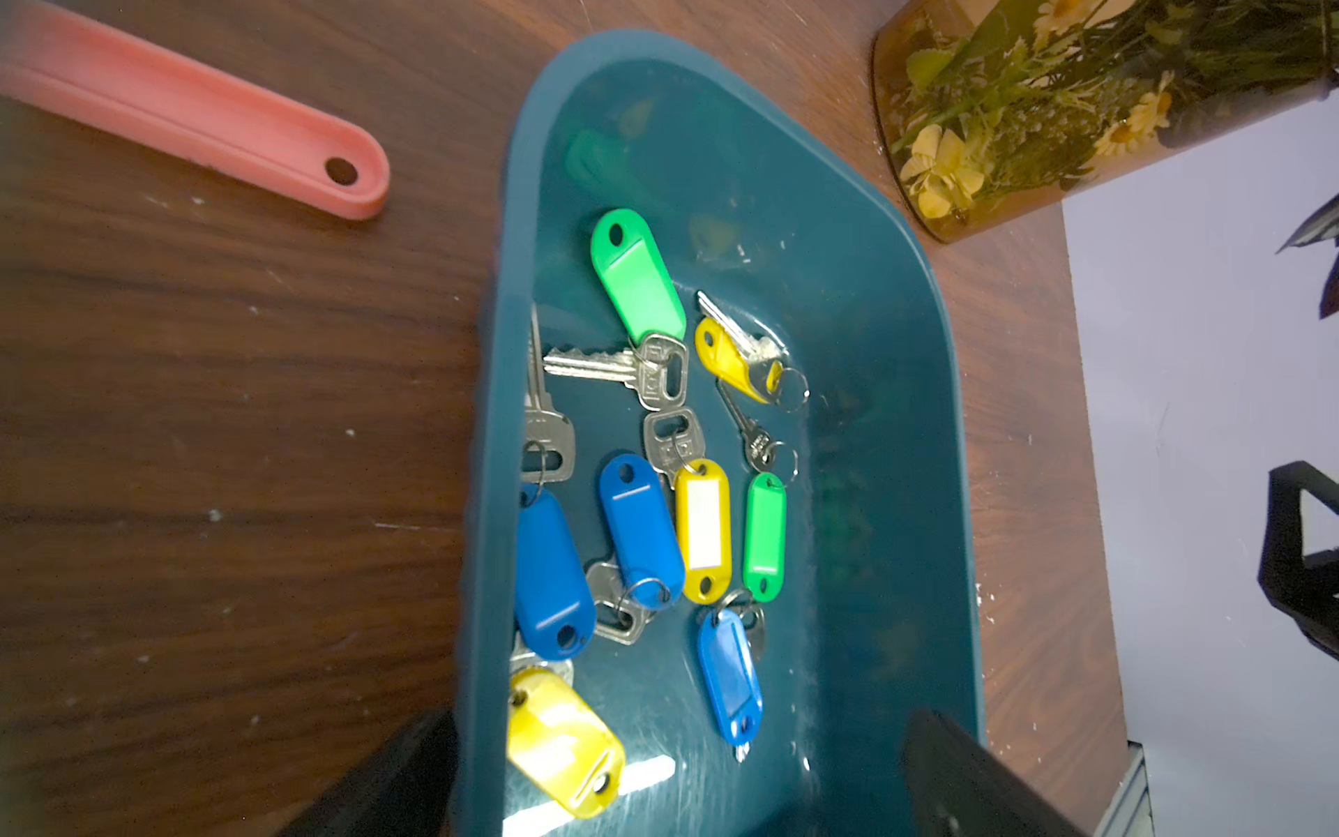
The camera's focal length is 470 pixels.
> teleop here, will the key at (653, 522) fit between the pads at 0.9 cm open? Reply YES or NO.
NO.
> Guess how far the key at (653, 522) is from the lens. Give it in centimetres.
About 15.6 cm.
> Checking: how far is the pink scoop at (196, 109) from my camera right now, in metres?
About 0.100 m.
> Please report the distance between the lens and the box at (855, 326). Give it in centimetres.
About 18.8 cm.
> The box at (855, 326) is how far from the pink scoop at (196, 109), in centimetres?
About 19.7 cm.
